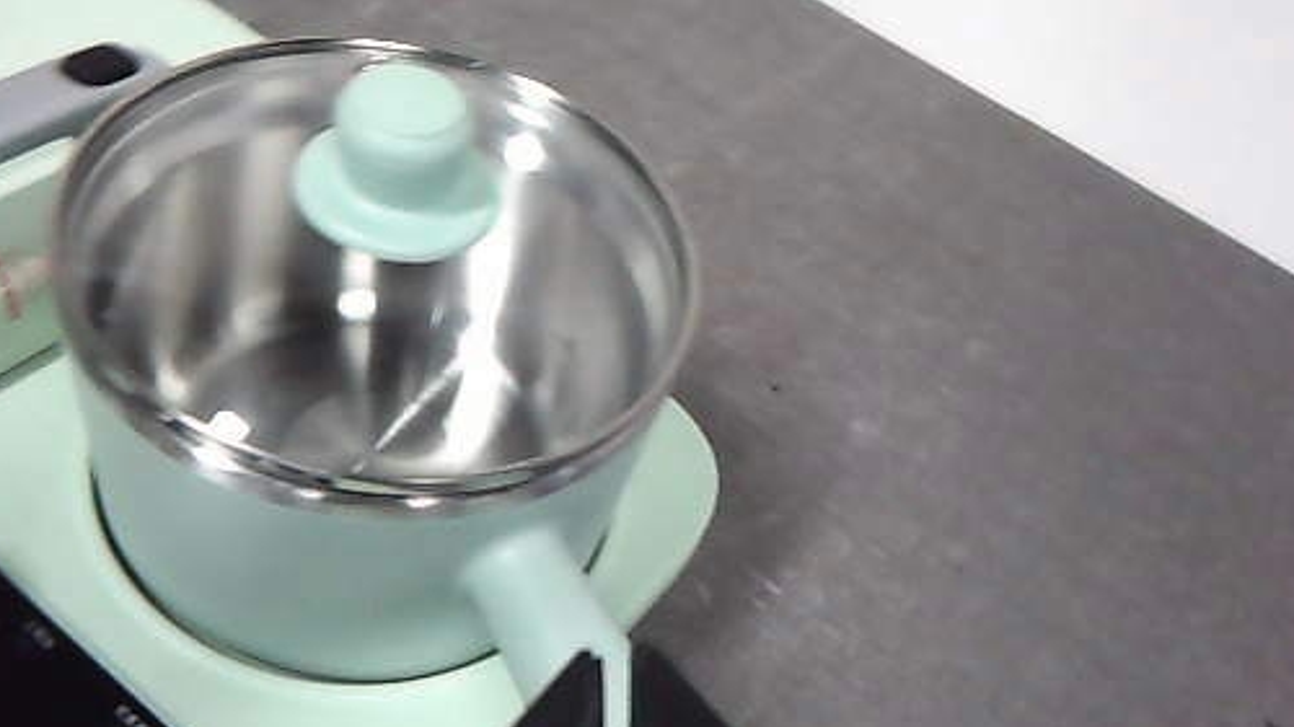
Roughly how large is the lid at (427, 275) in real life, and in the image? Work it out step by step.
Actual size ~ 15.4 cm
Edges: (58, 260), (691, 286)
Size in pixels = sqrt((691 - 58)**2 + (286 - 260)**2) = 634 px
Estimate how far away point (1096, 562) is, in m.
0.47
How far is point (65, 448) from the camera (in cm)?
33.6
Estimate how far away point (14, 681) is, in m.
0.29
